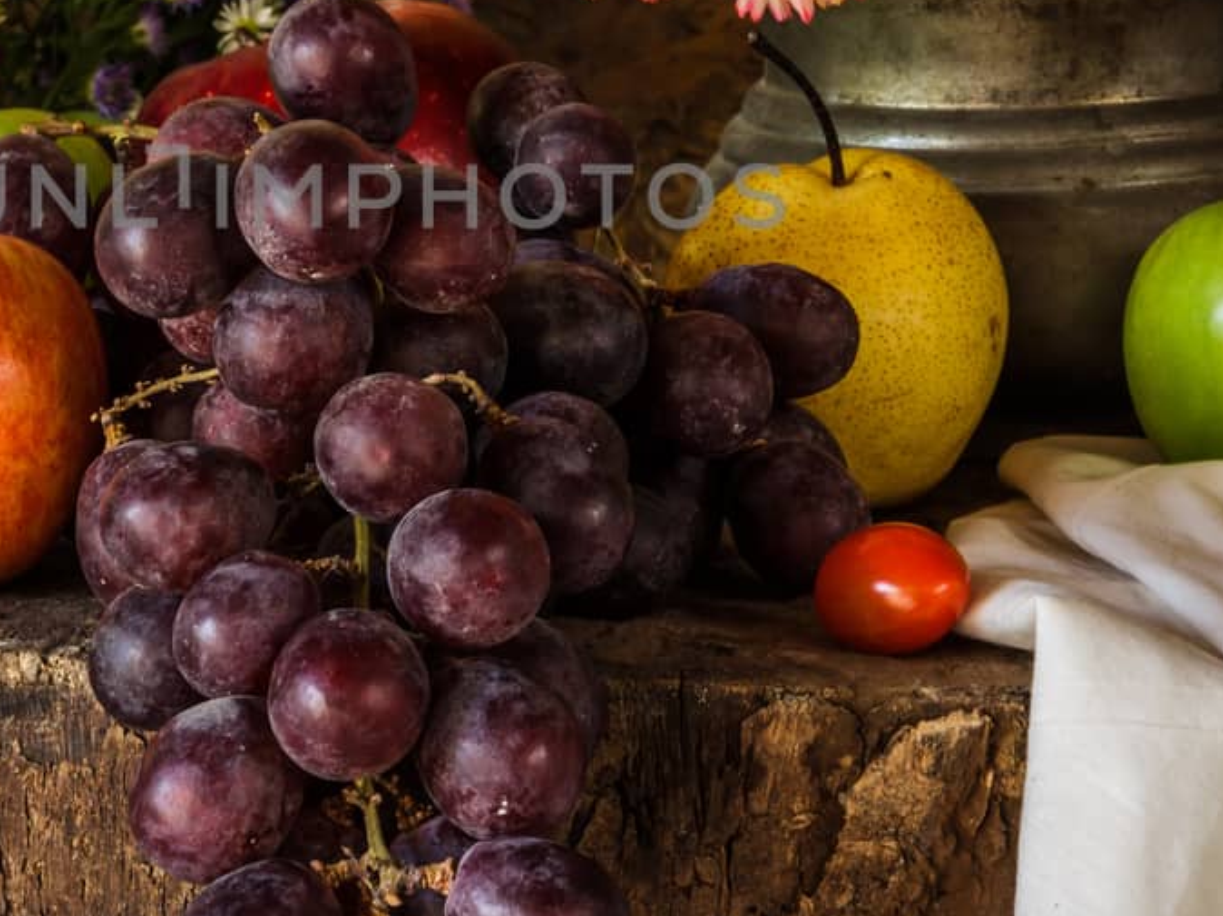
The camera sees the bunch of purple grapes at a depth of 714 millimeters.
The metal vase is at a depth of 908 millimeters.
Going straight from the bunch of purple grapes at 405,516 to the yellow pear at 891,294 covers 166 millimeters.
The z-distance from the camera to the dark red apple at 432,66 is 942 millimeters.
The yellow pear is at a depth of 835 millimeters.
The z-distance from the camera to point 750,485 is 791 millimeters.
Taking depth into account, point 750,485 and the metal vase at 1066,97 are 167 millimeters apart.
